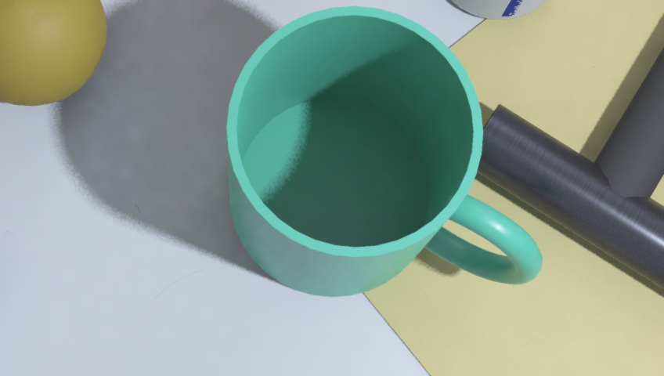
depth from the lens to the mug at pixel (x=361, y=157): 556 mm.
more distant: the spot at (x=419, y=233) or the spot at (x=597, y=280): The spot at (x=597, y=280).
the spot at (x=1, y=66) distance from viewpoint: 510 mm.
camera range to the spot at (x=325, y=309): 550 mm.
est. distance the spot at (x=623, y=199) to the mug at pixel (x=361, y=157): 100 mm.
